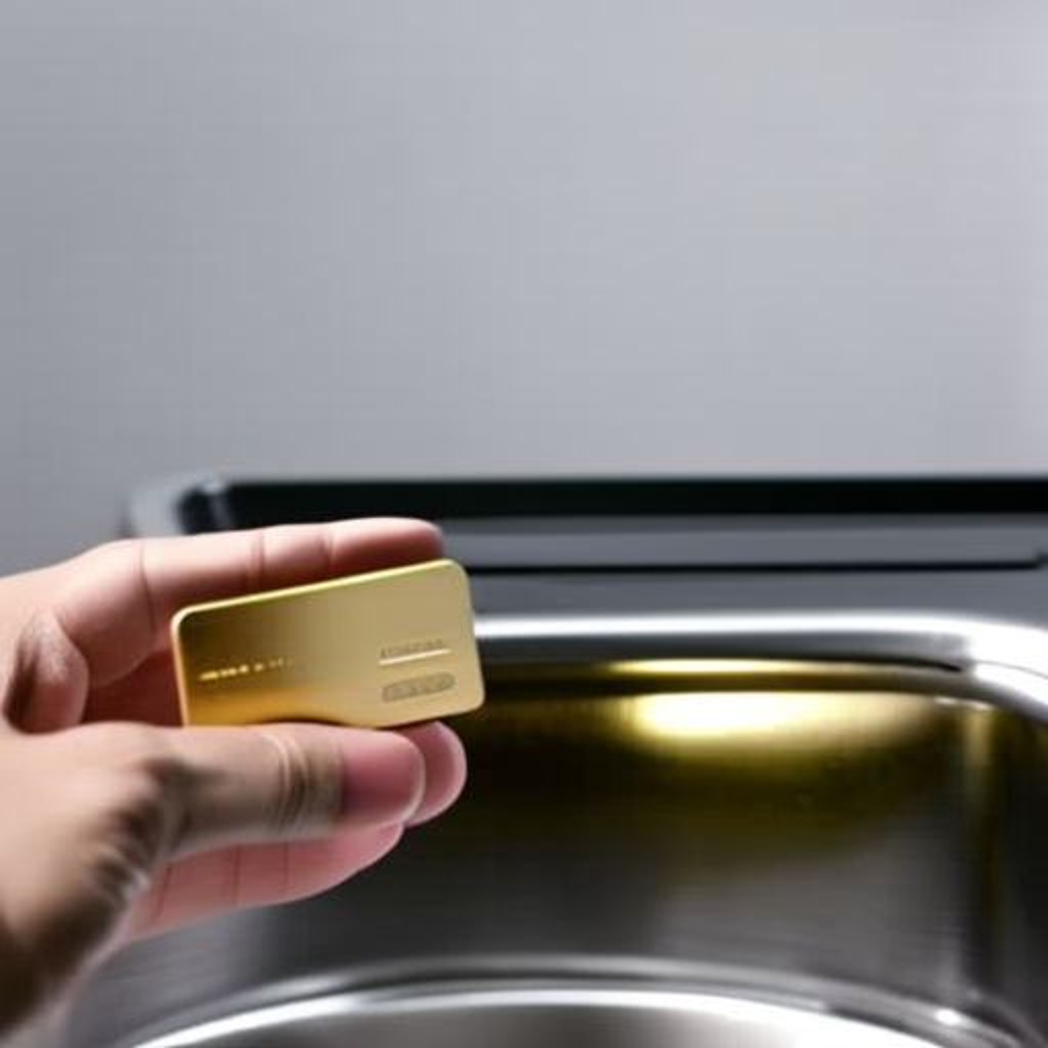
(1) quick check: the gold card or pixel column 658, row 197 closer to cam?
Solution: gold card
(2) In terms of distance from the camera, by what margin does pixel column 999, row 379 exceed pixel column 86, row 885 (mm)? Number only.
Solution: 287
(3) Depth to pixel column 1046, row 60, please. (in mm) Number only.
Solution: 724
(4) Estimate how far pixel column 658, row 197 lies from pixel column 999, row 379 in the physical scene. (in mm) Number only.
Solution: 105
